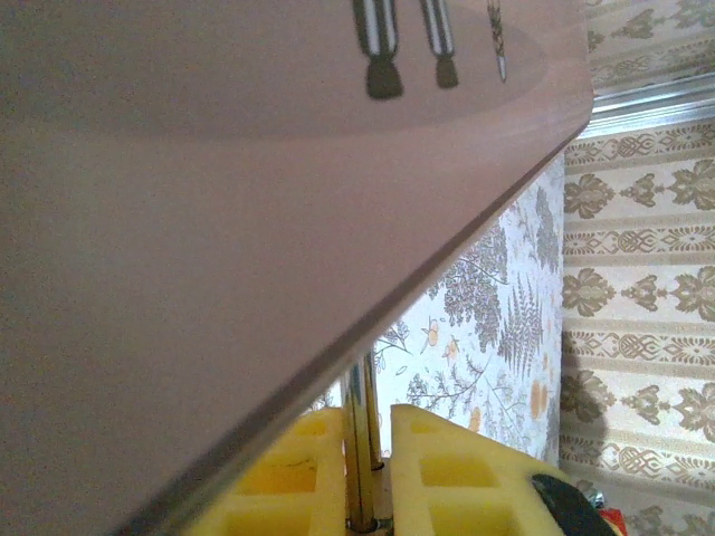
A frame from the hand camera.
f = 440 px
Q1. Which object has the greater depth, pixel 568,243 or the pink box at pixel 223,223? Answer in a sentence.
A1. Of pixel 568,243 and the pink box at pixel 223,223, the more distant from the viewpoint is pixel 568,243.

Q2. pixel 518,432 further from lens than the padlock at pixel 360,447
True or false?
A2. true

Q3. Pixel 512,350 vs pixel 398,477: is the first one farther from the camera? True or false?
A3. true

